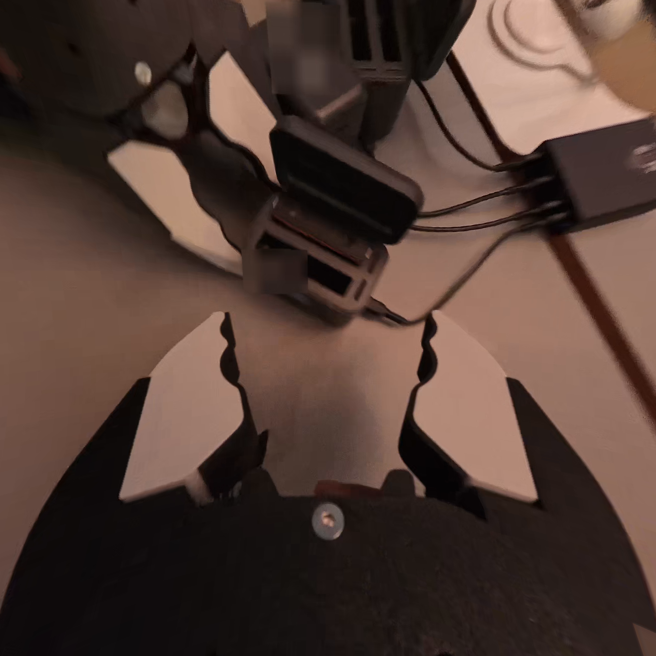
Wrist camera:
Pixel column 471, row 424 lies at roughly 3in from the camera.
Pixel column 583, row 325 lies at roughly 8in from the camera.
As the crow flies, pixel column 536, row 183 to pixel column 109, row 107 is 10in.
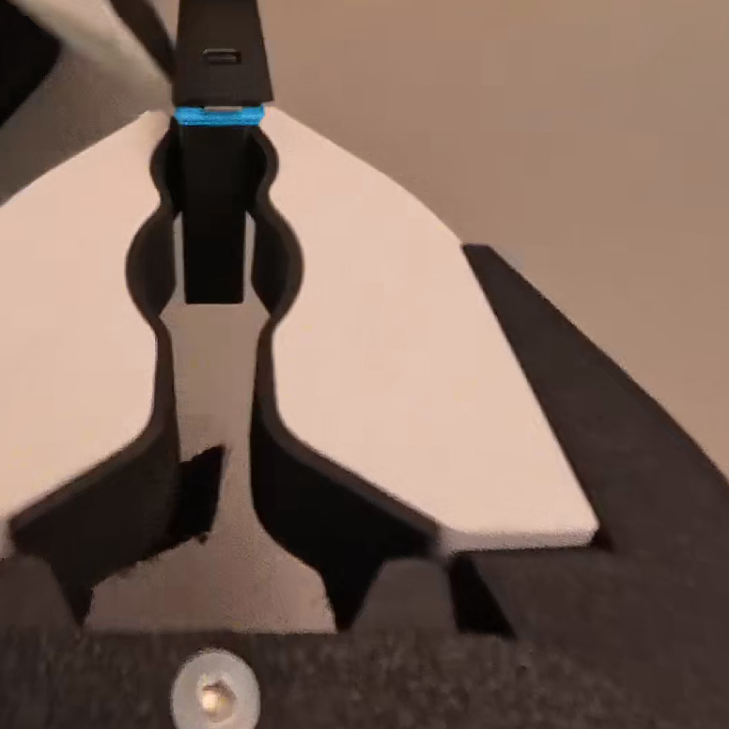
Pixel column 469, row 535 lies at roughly 3in from the camera.
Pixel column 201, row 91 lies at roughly 4in from the camera.
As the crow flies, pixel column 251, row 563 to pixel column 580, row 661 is 6in.
